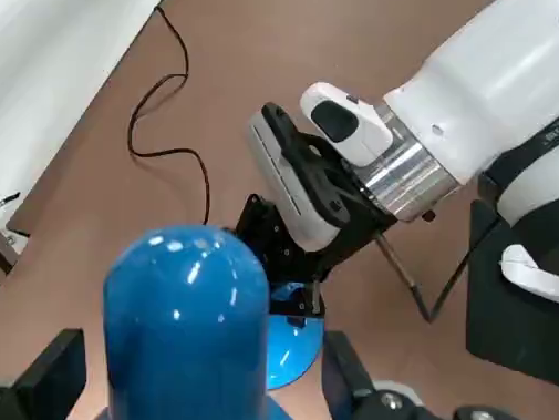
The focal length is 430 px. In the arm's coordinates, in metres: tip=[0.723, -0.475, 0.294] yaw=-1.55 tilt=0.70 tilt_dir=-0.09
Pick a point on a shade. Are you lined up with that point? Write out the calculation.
Shade: pixel (185, 333)
Going straight down, the gripper lands at: (206, 339)
Gap right in the image ≈ -0.006 m
Gap up in the image ≈ -0.009 m
Image right, in the arm's axes = (cos(yaw), sin(yaw)) = (cos(-1.55), sin(-1.55)) = (0.021, -1.000)
Image up, in the arm's axes = (-sin(yaw), cos(yaw)) = (1.000, 0.021)
Move = gap right * image right + gap up * image up = -0.006 * (0.021, -1.000) + (-0.009) * (1.000, 0.021) = (-0.009, 0.006) m
Target = tip + move = (0.723, -0.475) + (-0.009, 0.006) = (0.714, -0.469) m
Distance to move = sqrt((-0.009)^2 + 0.006^2) = 0.011 m
Lined up (within 0.02 m)? 0.011 < 0.02, so yes
